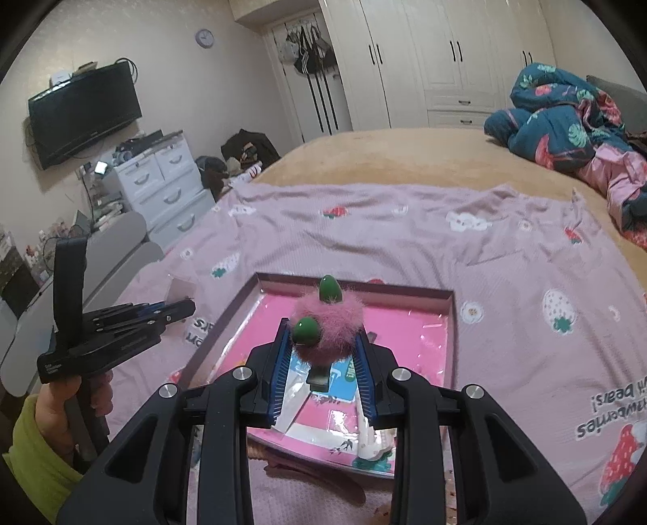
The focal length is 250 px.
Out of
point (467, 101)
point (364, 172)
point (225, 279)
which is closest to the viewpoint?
point (225, 279)

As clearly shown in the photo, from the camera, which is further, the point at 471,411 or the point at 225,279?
the point at 225,279

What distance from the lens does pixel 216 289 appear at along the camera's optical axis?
0.425 metres

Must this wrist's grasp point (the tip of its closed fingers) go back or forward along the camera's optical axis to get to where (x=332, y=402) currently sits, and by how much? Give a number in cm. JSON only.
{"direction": "forward", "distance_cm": 11.3}

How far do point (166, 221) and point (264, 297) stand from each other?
1194 millimetres

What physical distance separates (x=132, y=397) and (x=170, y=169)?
1.374 m

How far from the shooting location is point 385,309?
0.328 metres

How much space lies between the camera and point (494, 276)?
0.307 metres

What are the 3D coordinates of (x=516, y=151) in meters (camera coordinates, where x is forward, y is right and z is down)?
(0.748, 0.857, -0.502)

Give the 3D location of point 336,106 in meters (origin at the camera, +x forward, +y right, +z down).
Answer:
(2.673, 0.193, -2.019)

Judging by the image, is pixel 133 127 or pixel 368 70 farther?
pixel 368 70

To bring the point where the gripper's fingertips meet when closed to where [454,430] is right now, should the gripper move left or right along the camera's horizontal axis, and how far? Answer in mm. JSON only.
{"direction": "right", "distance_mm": 42}

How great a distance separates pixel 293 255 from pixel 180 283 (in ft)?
0.822

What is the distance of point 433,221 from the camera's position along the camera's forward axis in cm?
44.3

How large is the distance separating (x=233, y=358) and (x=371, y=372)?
11.37 inches

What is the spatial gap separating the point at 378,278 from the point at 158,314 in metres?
0.299

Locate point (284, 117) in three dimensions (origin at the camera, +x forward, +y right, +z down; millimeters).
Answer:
(2886, -495, -1991)

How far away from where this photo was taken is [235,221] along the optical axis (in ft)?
2.095

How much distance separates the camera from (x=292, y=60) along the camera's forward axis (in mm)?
2337

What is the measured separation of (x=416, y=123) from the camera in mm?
2050

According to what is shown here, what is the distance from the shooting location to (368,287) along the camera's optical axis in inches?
12.96

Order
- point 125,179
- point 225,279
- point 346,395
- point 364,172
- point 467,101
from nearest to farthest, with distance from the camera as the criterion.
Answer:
point 346,395
point 225,279
point 364,172
point 125,179
point 467,101

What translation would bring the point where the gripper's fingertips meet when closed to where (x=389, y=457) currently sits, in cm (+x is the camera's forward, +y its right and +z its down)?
(5.1, 6.5, 15.0)

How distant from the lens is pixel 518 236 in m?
0.359

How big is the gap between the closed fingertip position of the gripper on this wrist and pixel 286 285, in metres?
0.261

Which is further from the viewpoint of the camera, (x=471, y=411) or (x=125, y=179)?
(x=125, y=179)

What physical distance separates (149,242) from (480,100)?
9.497ft
